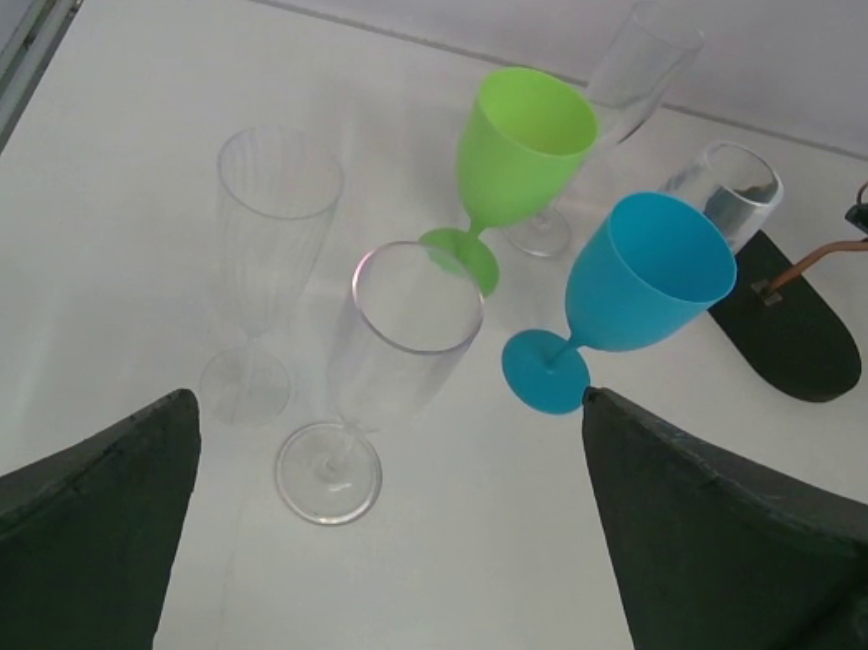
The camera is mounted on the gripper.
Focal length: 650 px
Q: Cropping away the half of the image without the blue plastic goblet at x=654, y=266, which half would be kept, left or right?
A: right
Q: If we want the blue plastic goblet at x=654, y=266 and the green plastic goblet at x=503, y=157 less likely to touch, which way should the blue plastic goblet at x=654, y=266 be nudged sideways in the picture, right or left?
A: right
